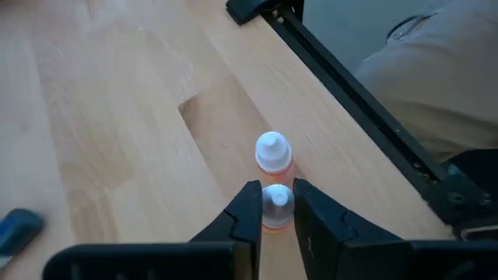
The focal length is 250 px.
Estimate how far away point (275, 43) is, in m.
0.19
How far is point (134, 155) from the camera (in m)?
0.17
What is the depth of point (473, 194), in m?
0.12
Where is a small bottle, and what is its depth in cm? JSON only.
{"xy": [274, 150], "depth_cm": 10.6}
